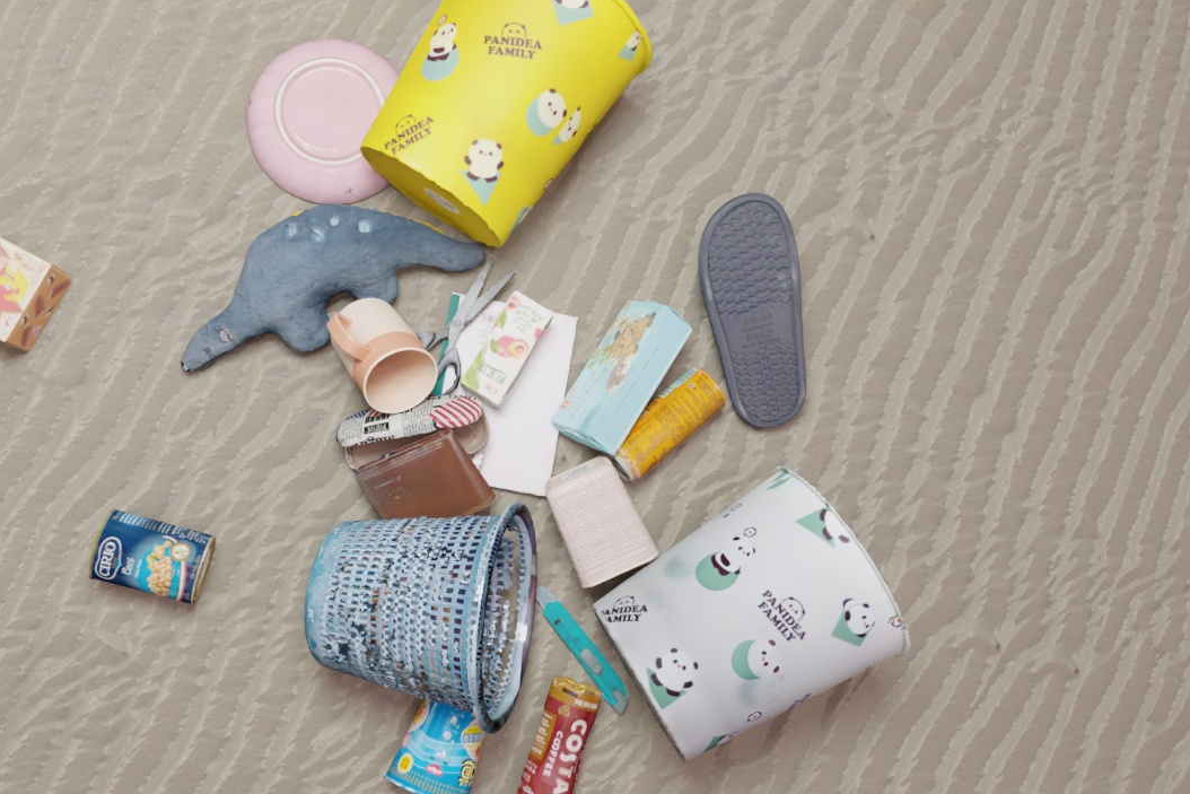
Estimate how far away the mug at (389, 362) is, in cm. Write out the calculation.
Opposite edges: (353, 301), (416, 405)
Physical span ≈ 12.9 cm
Apparent span = √((416 − 353)² + (405 − 301)²) = 122 px
Focal length ≈ 1040 px
Depth = focal length × physical span / apparent span = 1040 × 12.9 / 122 = 110.0 cm
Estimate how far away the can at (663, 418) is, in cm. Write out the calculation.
Opposite edges: (615, 464), (714, 380)
Physical span ≈ 14.6 cm
Apparent span = √((714 − 615)² + (464 − 380)²) = 130 px
Depth = focal length × physical span / apparent span = 1040 × 14.6 / 130 = 116.8 cm
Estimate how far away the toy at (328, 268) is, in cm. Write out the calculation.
Opposite edges: (183, 370), (443, 233)
Physical span ≈ 32.0 cm
Apparent span = √((443 − 183)² + (370 − 233)²) = 294 px
Depth = focal length × physical span / apparent span = 1040 × 32.0 / 294 = 113.2 cm
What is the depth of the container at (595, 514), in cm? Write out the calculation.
Opposite edges: (573, 467), (622, 574)
Physical span ≈ 12.8 cm
Apparent span = √((622 − 573)² + (574 − 467)²) = 118 px
Depth = focal length × physical span / apparent span = 1040 × 12.8 / 118 = 112.8 cm
